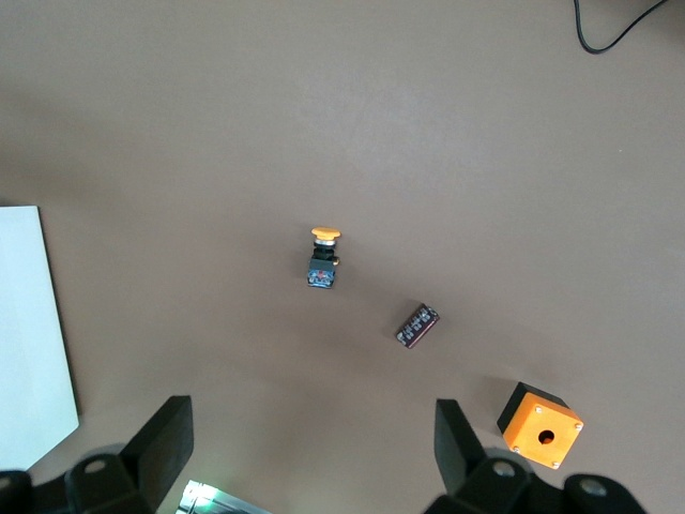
sensor-to-spot at pixel <549, 417> distance (centimetres): 54.0
the spot at pixel <640, 185> distance to camera (centimetres): 54.4
the spot at pixel <110, 349> distance to camera (centimetres): 63.8
measured depth of the spot at pixel <42, 42> (centimetres): 56.0
depth of the spot at pixel <649, 345> (centimetres): 58.1
point-to-point distance the spot at pixel <132, 275>–the spot at pixel <649, 345> (centimetres): 75.5
